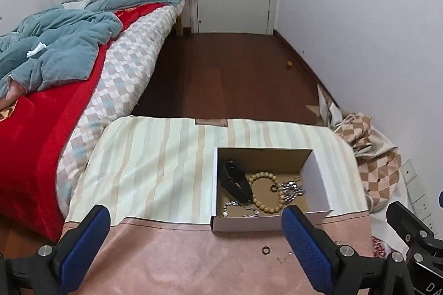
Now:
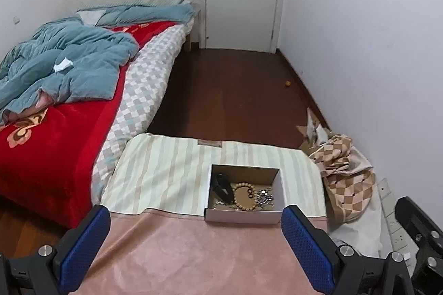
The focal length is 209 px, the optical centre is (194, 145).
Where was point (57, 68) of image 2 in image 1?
[29, 54]
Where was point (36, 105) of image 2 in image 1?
[6, 97]
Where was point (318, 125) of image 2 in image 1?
[331, 104]
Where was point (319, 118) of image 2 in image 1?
[330, 96]
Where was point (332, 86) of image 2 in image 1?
[340, 63]
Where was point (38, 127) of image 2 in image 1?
[6, 120]
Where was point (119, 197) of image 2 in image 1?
[91, 201]
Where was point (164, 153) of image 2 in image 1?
[150, 138]
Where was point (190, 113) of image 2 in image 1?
[185, 98]
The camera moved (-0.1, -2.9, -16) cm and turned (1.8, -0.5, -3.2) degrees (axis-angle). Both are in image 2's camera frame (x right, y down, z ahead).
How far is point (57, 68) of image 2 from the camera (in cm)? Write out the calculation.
In image 1: (29, 54)
Lens distortion: too large to triangulate
Depth by eye ~ 74.6 cm
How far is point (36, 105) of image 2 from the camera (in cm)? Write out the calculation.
In image 1: (6, 97)
Lens distortion: too large to triangulate
Depth by eye ~ 67.6 cm
